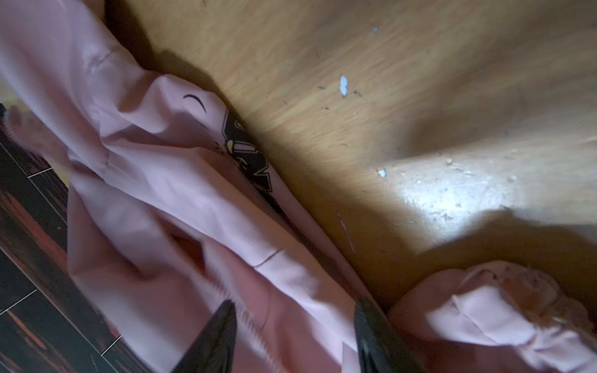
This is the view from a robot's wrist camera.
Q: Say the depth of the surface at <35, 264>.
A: The distance between the camera and the surface at <35, 264> comes out to 56.7 centimetres.
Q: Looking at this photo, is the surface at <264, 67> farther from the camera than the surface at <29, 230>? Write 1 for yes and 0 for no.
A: 0
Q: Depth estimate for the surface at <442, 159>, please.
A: Seen from the camera, the surface at <442, 159> lies at a depth of 10.6 centimetres.
